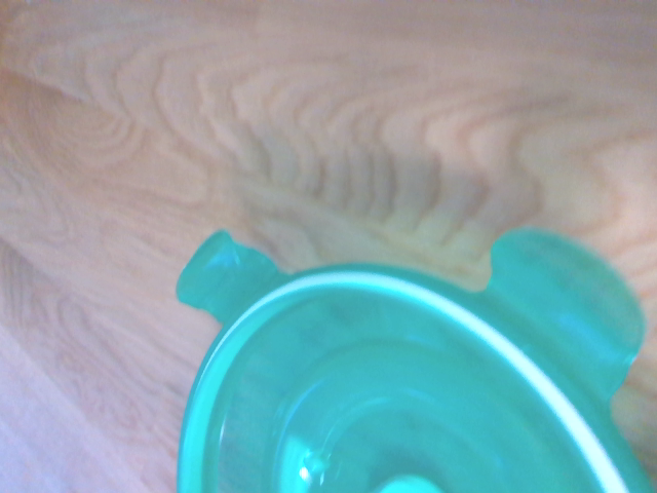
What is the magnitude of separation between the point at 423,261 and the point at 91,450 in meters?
0.218

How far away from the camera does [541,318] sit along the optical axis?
0.166m

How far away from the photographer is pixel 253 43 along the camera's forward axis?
9.50 inches

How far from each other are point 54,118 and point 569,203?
28.7cm

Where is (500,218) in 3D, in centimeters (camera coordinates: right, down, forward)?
(4.8, -0.6, 17.4)

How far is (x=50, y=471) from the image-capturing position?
13.59 inches

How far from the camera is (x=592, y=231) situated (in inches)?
6.23

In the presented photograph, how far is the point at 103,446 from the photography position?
0.308 metres

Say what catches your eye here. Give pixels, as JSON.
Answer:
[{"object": "lid", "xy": [411, 380]}]

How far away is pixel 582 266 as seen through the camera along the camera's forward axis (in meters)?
0.160

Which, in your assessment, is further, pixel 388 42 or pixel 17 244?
pixel 17 244

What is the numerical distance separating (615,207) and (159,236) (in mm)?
193

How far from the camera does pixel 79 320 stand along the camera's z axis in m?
0.326

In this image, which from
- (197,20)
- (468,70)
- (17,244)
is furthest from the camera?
(17,244)

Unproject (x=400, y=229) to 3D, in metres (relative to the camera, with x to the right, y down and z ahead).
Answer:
(0.022, -0.004, 0.196)

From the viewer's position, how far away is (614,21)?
155 mm

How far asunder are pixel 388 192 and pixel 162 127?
12.8cm

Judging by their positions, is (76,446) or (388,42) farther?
(76,446)
